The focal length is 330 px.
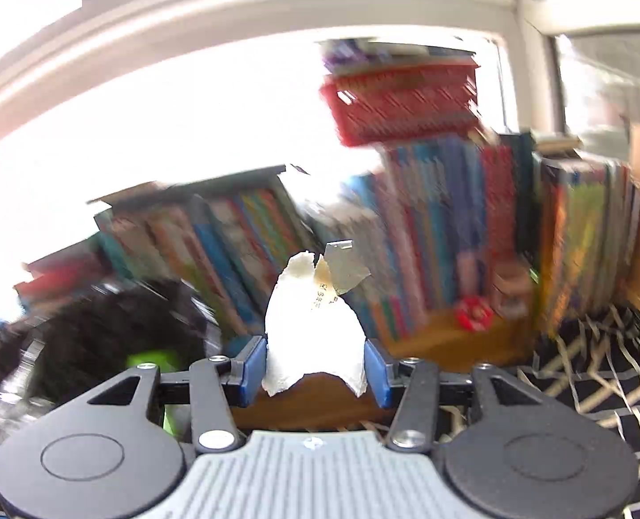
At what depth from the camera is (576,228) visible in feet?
1.077

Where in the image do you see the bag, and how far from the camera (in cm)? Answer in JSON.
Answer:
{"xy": [96, 328], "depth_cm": 26.0}

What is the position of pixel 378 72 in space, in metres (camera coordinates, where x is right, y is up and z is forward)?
(0.065, 0.205, 0.316)

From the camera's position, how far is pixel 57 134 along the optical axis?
1.449ft

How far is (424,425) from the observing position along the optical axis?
60mm

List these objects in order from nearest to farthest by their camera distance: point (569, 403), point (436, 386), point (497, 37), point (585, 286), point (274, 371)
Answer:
point (436, 386) → point (274, 371) → point (569, 403) → point (585, 286) → point (497, 37)

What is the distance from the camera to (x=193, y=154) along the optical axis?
52.1 cm

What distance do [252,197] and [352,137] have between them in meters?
0.135

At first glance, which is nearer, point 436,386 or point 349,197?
point 436,386

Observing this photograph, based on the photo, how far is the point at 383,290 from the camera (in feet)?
1.191

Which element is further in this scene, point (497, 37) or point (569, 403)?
point (497, 37)

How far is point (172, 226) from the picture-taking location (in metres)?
0.343

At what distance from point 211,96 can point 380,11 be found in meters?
0.311

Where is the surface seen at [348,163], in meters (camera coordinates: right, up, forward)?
(0.032, 0.107, 0.356)

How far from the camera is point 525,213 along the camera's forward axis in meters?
0.372

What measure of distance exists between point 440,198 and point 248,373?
33.3 cm

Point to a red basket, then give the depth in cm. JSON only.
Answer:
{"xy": [402, 103], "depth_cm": 33.8}

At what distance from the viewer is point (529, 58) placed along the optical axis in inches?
17.59

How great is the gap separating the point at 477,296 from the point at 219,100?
51.0 cm
